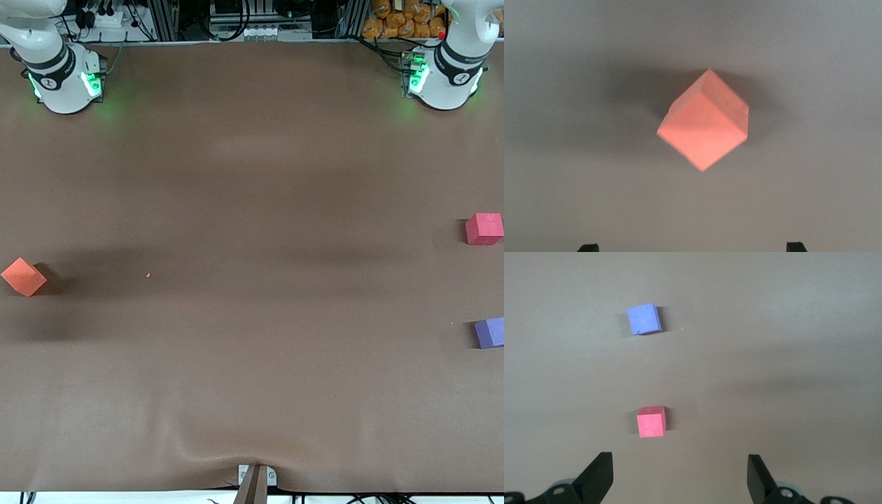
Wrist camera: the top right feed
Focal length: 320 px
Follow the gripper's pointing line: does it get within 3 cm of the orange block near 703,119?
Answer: Nope
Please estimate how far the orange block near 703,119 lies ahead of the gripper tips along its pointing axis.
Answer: Looking down the gripper's axis, the fingertips are behind the orange block near 703,119 by 12.2 cm.
